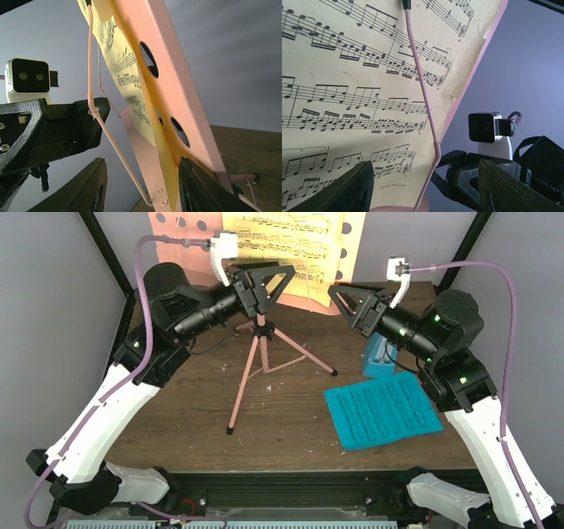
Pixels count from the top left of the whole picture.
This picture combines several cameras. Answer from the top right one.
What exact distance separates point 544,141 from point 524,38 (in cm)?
50.2

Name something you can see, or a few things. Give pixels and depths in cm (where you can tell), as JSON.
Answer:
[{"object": "sheet", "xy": [348, 88], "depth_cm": 10.5}, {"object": "pink wire retainer", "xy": [423, 88]}]

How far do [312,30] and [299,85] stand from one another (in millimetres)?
28

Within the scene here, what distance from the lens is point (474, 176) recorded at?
170mm

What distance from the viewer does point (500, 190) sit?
6.7 cm

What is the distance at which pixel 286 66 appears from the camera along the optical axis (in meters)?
0.08

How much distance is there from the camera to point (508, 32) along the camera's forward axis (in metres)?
0.64

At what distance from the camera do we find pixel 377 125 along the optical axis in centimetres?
13.3

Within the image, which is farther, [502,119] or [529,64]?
[529,64]

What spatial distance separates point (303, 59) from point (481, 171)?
0.10 m

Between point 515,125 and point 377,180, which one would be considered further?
point 515,125

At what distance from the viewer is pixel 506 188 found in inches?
2.48

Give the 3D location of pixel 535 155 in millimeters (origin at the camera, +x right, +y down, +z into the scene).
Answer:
(167, 72, 257)

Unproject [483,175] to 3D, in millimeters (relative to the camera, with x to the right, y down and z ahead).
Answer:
(30, 34, 87)

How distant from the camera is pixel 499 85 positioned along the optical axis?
0.65 meters

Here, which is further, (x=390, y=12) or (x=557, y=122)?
(x=557, y=122)

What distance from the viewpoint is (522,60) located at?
2.042 feet

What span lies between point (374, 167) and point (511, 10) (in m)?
0.73
